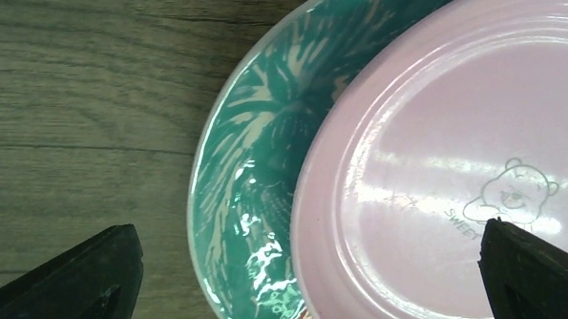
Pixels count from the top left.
> To place the pink plate @ (474, 120) at the teal floral plate @ (273, 103), which direction across the image would it travel, left or right?
Left
> Would a 3.4 cm forward shift leave the gripper's fingertips beyond the pink plate @ (474, 120)?
No
> Does forward motion of 10 cm put the gripper's fingertips on the near side of the point level with the teal floral plate @ (273, 103)?
No
